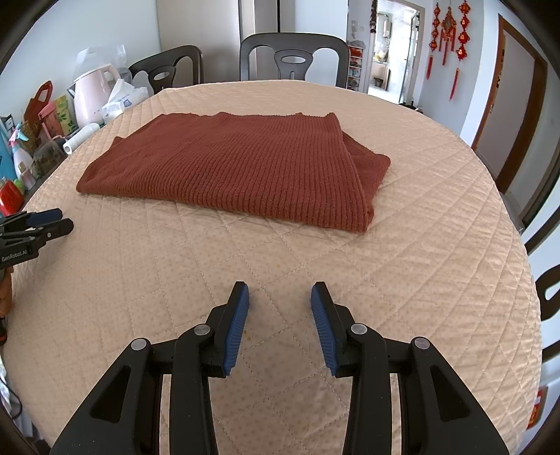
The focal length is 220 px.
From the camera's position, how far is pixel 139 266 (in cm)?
13.7

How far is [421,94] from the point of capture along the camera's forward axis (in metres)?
2.119

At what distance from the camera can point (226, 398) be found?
0.285 ft

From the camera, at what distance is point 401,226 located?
0.158m

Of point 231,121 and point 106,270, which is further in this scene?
point 231,121

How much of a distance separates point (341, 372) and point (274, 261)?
86mm

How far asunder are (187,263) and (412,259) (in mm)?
163

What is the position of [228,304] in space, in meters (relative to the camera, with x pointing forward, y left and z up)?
(0.096, 0.023, -0.033)

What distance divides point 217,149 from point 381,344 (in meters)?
0.216

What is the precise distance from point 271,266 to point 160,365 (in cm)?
9.2

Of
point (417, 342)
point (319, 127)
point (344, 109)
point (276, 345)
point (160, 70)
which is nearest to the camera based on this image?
point (417, 342)

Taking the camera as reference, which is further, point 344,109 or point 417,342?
point 344,109

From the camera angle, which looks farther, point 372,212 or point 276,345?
point 372,212

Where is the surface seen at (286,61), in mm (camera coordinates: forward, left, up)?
(603, -29, 636)

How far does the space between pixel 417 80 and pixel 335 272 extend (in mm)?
3672

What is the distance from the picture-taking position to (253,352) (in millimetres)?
104

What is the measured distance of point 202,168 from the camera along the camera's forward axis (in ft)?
0.597

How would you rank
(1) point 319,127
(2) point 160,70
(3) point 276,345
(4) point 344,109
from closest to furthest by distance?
(3) point 276,345 < (1) point 319,127 < (4) point 344,109 < (2) point 160,70

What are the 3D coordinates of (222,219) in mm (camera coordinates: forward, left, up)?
(165, 44, 12)

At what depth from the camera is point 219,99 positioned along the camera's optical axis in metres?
0.389

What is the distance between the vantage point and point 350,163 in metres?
0.173

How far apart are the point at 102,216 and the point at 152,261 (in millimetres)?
108

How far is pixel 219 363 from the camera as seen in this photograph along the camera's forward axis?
2.50 inches
